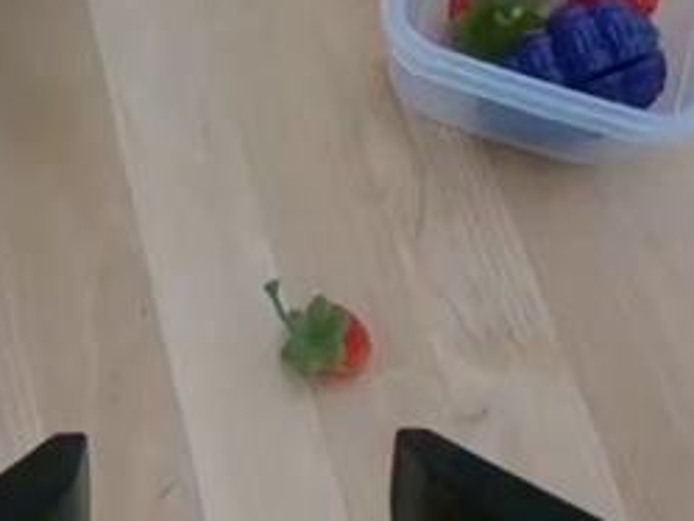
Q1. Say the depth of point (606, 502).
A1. ~12.7in

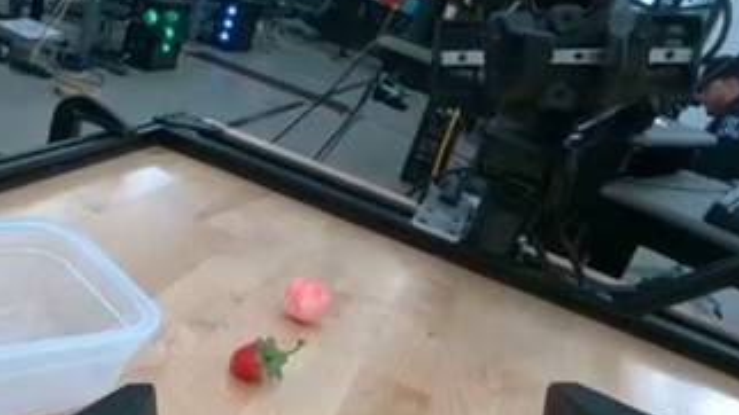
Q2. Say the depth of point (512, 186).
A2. ~29.0in

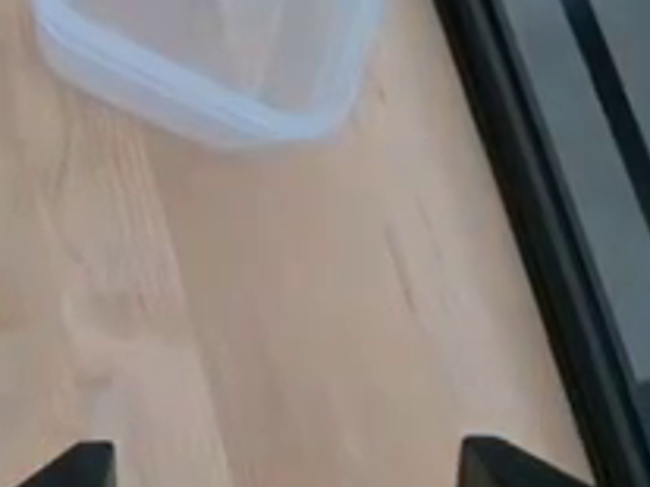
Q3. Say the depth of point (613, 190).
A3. ~71.6in

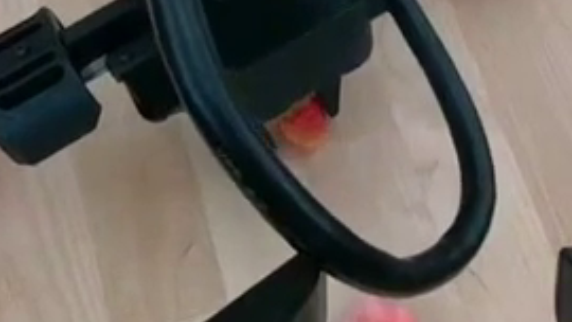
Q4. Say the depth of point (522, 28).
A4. ~12.8in

